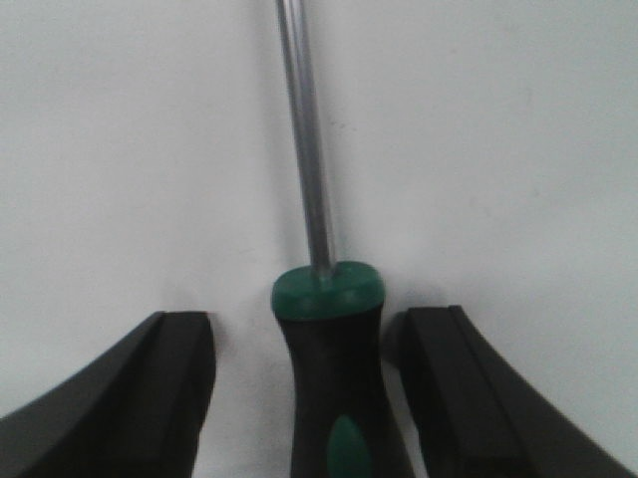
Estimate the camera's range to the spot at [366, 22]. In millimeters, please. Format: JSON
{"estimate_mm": 114}
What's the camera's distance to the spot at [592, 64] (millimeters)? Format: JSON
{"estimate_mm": 116}
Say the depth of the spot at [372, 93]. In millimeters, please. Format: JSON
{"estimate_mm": 117}
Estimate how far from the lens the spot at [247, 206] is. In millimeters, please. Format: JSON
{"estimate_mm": 122}
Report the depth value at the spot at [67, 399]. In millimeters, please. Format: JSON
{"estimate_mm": 75}
